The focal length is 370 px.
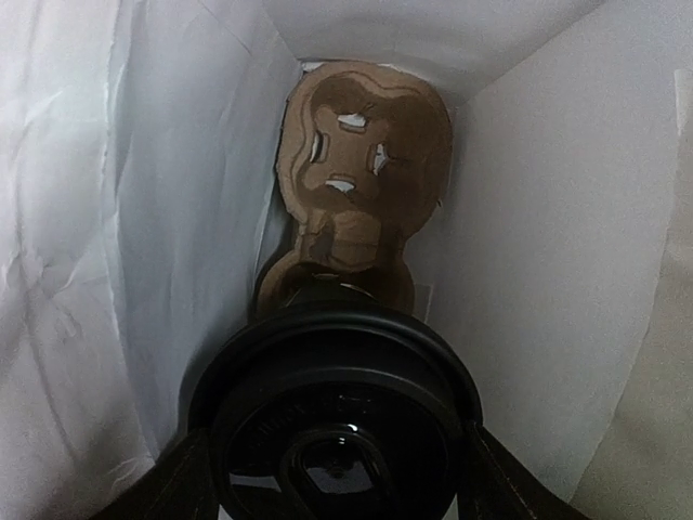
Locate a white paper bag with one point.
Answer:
[194, 217]

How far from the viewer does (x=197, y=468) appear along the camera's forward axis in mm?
77

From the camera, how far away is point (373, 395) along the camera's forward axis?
8.5cm

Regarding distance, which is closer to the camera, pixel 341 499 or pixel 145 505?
pixel 145 505

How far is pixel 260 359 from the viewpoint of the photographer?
0.301 feet

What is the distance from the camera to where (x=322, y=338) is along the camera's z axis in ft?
0.304

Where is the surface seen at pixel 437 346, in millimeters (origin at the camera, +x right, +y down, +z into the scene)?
(27, 23, 95)

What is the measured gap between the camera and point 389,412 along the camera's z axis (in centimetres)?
8.5

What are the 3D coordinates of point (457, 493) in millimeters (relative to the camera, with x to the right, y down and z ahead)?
(35, 67, 89)

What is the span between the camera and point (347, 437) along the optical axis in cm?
8.4

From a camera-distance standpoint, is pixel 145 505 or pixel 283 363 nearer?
pixel 145 505

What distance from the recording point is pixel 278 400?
84mm

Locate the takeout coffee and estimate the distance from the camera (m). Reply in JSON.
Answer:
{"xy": [336, 413], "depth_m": 0.085}

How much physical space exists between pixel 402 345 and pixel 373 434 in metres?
0.025

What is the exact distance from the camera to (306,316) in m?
0.094

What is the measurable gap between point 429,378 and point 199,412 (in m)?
0.063

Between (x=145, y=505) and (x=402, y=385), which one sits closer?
(x=145, y=505)

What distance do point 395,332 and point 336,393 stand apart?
23 mm

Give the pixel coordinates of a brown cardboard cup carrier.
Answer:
(364, 173)
